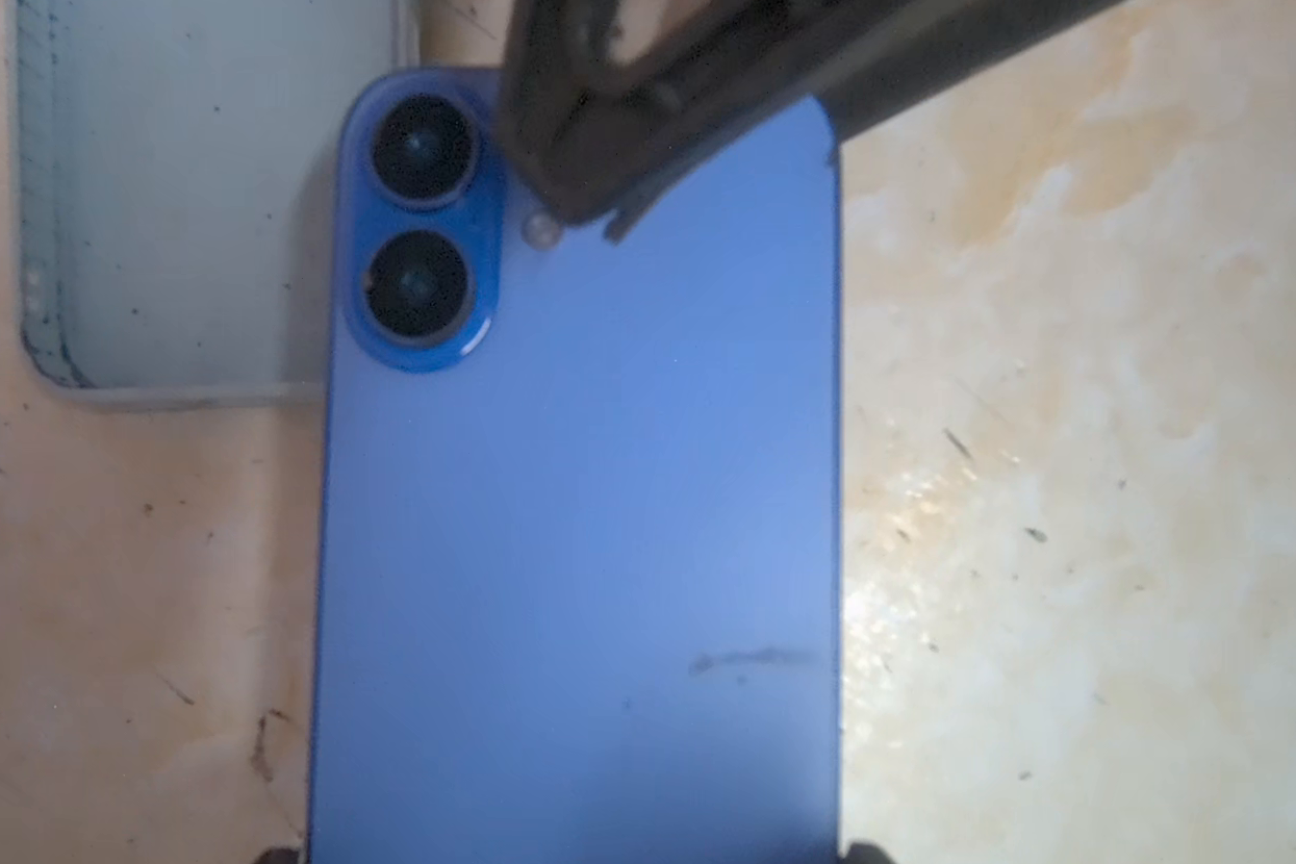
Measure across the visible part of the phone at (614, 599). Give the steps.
Real size ~ 6.9 cm
Endpoints: (320, 595), (839, 603)
Apparent size = sqrt((839 - 320)**2 + (603 - 595)**2) = 519 px
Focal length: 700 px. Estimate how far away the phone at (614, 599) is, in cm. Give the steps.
Distance = focal length * real size / apparent size = 700 * 6.9 / 519 = 9.3 cm
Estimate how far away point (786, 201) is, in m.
0.10
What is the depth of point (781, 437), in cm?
9.4
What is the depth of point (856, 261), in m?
0.13
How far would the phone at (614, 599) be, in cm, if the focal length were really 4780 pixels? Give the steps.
Distance = focal length * real size / apparent size = 4780 * 6.9 / 519 = 63.5 cm
